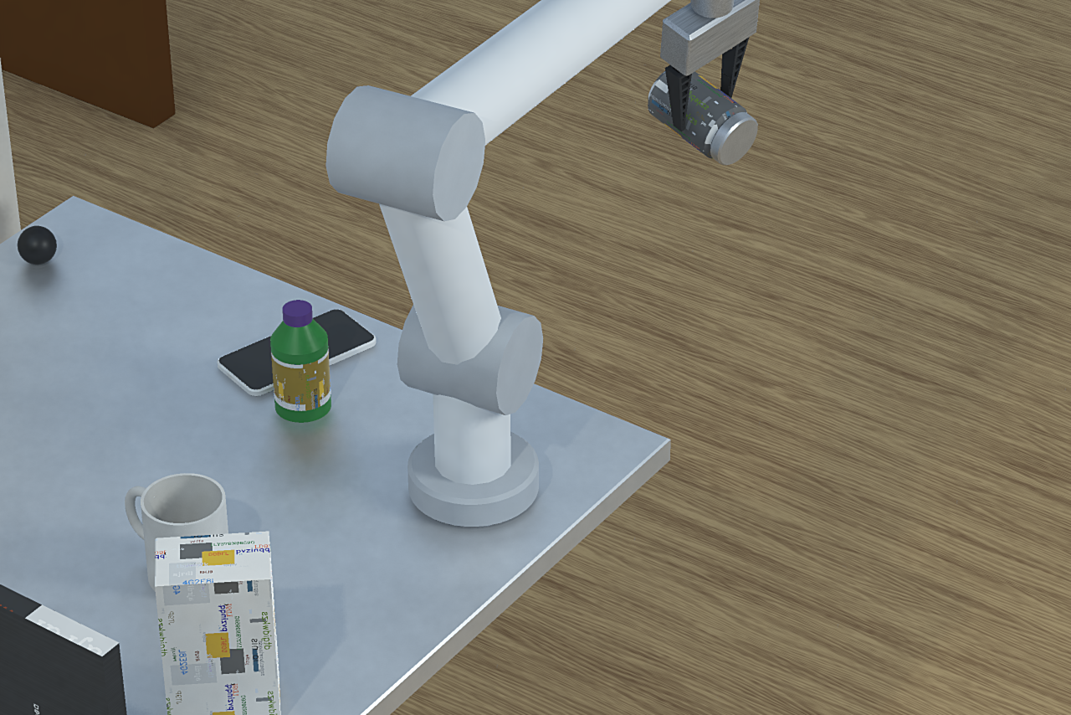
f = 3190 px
- Give me the depth of point <222, 480>. Tell me briefly.
- The camera sees point <222, 480> at a depth of 3.17 meters.
- If I'm looking through this camera, how far away is point <258, 681>? Use a full sentence.
- Seen from the camera, point <258, 681> lies at a depth of 2.85 meters.
- Tell me how far into the scene the jar @ <707, 120> sits, measured from the camera. Use a full sentence.
- As far as I can tell, the jar @ <707, 120> is 3.43 meters from the camera.
- Which one is more distant from the lens: the ball @ <37, 244> or point <220, 629>? Use a full sentence.
- Seen from the camera, of the ball @ <37, 244> and point <220, 629> the further one is the ball @ <37, 244>.
- Which of point <535, 28> and point <361, 5> is at the front, depth-wise? Use a full sentence.
- In the depth comparison of point <535, 28> and point <361, 5>, the closer one is point <535, 28>.
